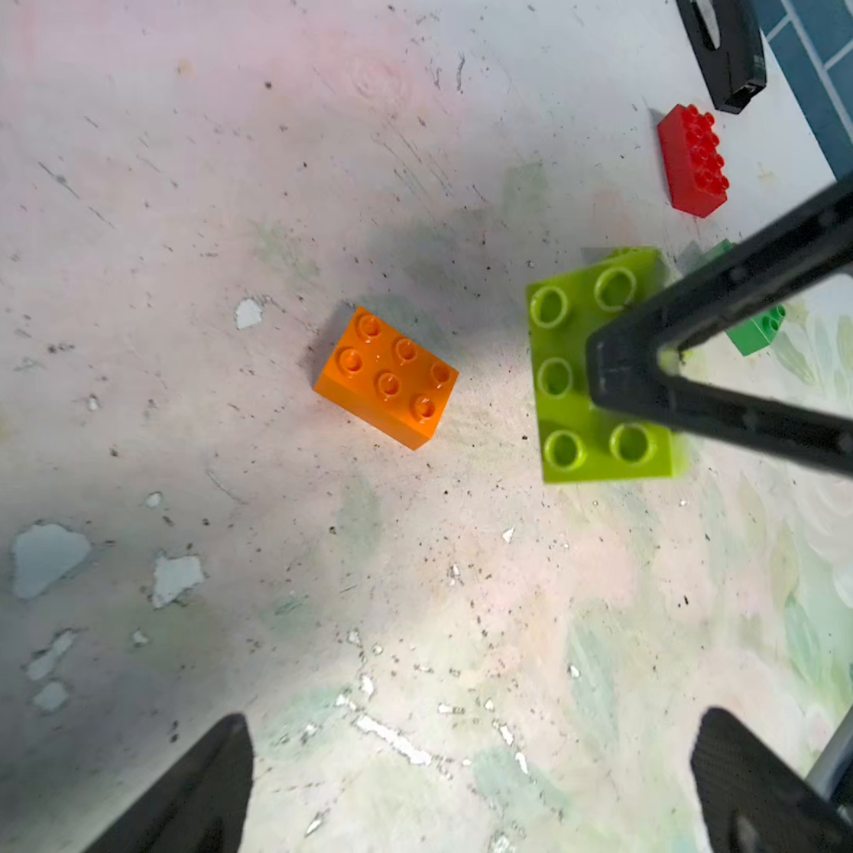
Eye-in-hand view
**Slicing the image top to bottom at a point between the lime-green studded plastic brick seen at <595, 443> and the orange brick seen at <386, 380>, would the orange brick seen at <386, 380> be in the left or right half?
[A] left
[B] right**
A

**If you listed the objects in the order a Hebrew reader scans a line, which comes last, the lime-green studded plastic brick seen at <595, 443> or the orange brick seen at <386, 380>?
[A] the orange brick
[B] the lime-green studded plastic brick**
A

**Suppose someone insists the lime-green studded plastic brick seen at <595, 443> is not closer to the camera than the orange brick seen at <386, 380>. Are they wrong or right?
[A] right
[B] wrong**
B

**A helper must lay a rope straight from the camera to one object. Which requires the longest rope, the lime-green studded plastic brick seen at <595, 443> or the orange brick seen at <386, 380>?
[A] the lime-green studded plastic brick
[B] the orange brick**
B

